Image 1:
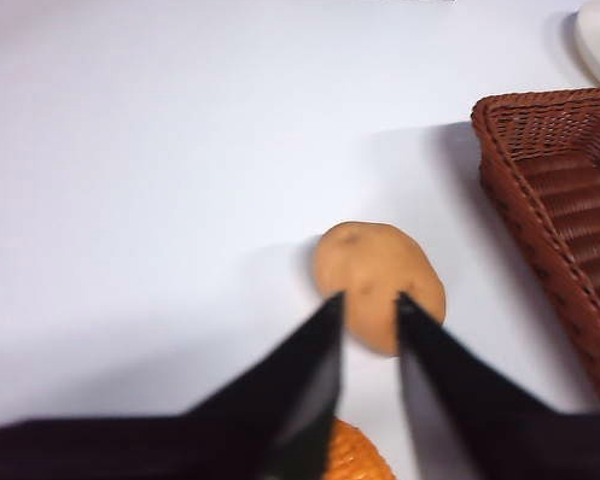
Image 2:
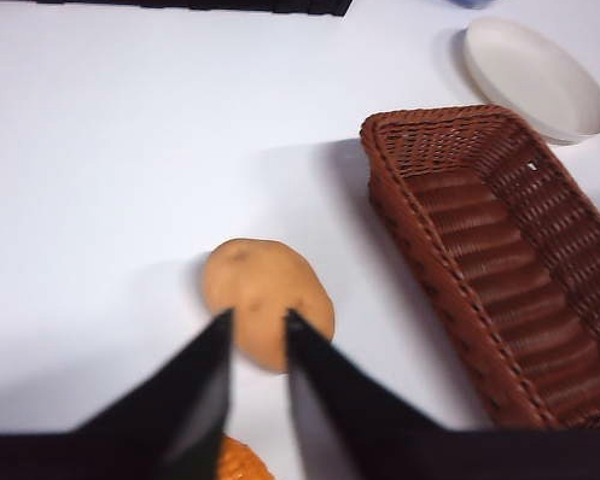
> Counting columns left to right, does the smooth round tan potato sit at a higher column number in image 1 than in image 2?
yes
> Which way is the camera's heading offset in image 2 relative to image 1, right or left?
right
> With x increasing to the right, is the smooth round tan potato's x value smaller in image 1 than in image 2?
no
